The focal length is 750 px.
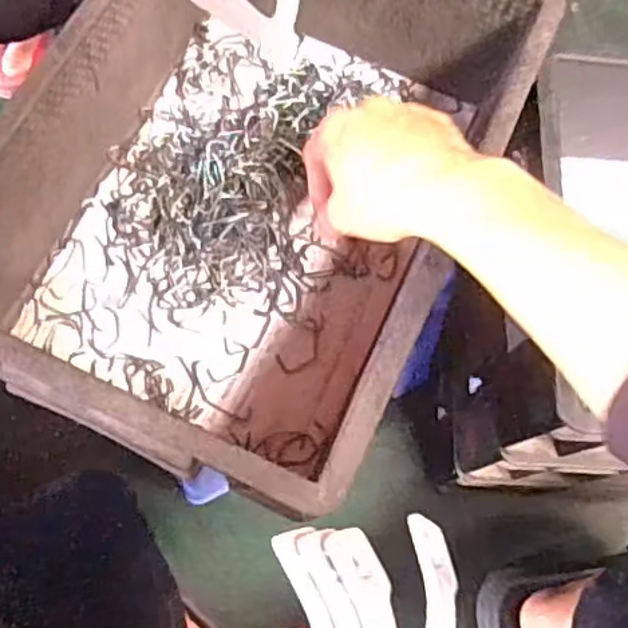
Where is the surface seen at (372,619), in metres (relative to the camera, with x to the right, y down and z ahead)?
(0.017, 0.086, 0.213)

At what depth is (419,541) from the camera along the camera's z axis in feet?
0.763

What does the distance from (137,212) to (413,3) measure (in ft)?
0.742

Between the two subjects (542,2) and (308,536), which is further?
(542,2)

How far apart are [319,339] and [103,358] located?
137mm

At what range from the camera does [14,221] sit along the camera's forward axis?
41.6cm

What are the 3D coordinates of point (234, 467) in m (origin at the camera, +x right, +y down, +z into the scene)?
(-0.036, 0.070, 0.340)

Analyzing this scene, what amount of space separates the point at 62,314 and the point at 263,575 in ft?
1.138

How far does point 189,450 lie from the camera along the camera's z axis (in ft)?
1.115

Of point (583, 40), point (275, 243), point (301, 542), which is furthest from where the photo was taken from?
point (583, 40)

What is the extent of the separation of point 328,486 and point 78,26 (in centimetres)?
28.3

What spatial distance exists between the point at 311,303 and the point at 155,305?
101 mm

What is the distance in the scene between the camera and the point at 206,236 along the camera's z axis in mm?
491

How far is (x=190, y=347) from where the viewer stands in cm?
47.5

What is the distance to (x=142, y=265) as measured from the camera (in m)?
0.484

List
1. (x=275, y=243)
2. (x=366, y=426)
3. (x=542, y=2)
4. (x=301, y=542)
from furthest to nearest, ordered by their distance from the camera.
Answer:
(x=275, y=243)
(x=542, y=2)
(x=366, y=426)
(x=301, y=542)

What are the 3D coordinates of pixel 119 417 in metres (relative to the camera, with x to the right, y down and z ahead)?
(-0.091, 0.048, 0.347)

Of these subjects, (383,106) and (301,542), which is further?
(383,106)

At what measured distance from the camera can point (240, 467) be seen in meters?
0.340

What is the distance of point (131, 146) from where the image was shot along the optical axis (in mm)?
507

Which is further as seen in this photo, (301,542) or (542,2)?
(542,2)

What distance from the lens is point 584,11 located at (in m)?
0.924

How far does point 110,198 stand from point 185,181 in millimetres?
51
